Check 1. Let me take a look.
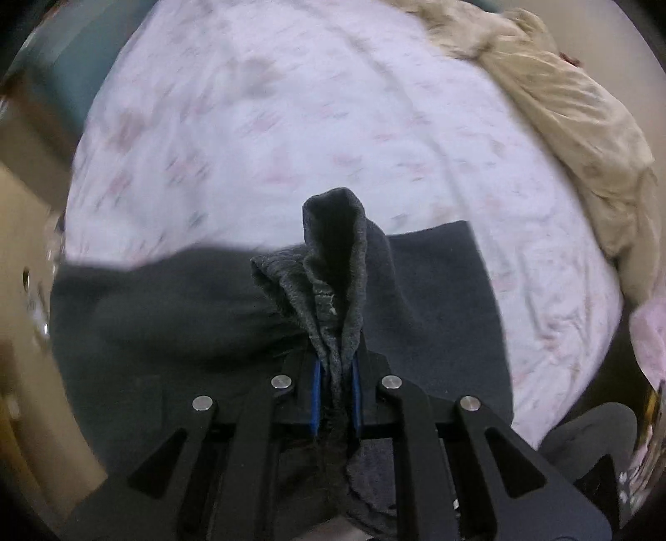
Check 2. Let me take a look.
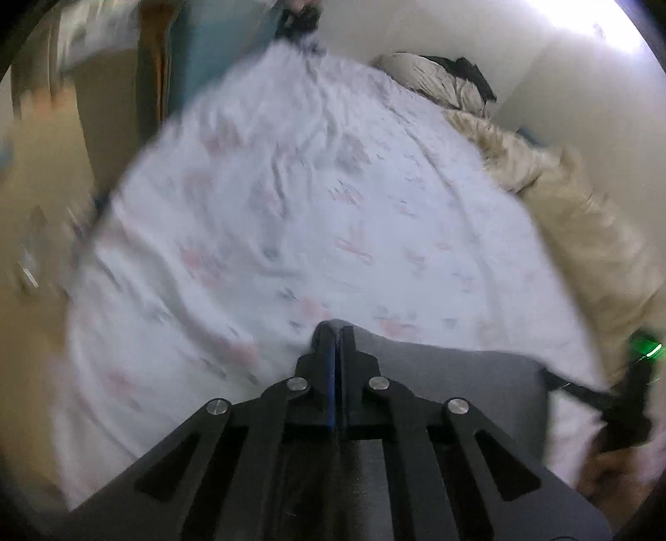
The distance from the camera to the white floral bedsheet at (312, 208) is 28.2 cm.
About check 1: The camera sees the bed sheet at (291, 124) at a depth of 27.6 cm.
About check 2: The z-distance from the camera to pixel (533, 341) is 31.4 cm.
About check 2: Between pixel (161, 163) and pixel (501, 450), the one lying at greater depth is pixel (161, 163).
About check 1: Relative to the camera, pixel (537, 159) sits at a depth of 41.7 cm.
